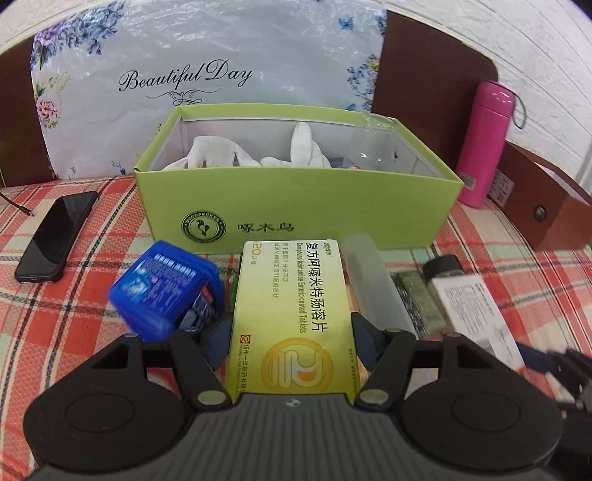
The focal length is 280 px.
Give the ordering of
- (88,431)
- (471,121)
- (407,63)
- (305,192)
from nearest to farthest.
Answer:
(88,431) → (305,192) → (407,63) → (471,121)

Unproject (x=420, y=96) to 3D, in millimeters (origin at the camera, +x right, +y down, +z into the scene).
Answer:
(175, -210, 302)

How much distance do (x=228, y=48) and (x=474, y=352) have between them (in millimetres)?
345

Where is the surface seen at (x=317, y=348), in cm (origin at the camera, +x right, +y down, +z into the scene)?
(1.2, 4.6, 12.4)

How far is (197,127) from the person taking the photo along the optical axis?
0.958 ft

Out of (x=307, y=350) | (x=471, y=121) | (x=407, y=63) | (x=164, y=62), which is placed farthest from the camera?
(x=471, y=121)

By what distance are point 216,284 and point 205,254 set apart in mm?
77

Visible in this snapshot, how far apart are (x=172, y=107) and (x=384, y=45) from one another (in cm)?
27.6

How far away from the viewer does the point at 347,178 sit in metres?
0.195

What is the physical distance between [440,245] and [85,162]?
0.498 metres

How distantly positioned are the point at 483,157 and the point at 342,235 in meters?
0.269

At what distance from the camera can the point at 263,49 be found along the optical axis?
25.3 cm

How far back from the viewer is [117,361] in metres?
0.076

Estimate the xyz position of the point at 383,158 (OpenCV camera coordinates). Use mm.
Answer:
(126, -127, 349)

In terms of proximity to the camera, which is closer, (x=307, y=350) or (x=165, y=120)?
(x=307, y=350)

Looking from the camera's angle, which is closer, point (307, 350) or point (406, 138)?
point (307, 350)

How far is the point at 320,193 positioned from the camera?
0.665ft

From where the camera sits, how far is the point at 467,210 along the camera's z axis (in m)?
0.341

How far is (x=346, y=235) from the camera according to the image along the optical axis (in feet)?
0.792

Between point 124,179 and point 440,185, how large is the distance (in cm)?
37.5

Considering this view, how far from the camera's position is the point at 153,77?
0.255 m

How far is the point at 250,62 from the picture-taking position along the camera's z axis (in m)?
0.262

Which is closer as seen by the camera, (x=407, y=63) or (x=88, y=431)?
(x=88, y=431)
